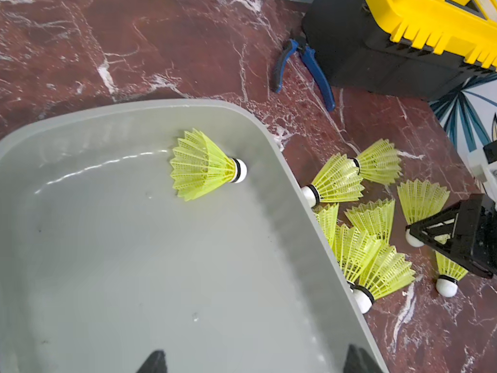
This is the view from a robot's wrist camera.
Turn this photo upside down. Is the gripper then to the right or left of the neon yellow shuttlecock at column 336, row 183?
(1) left (2) right
2
Facing the lens head-on, would the neon yellow shuttlecock be off to your right or left?
(1) left (2) right
1
